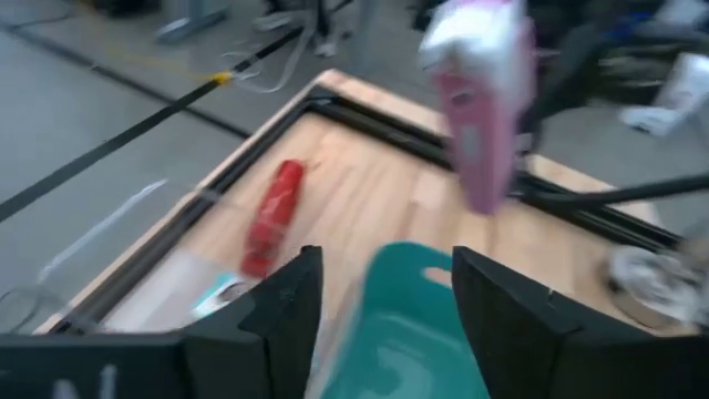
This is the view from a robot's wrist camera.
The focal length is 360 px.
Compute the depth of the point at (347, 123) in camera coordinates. Approximately 69 cm
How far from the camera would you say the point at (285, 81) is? Approximately 245 cm
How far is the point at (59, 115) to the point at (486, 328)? Approximately 228 cm
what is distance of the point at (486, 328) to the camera Approximately 8 cm
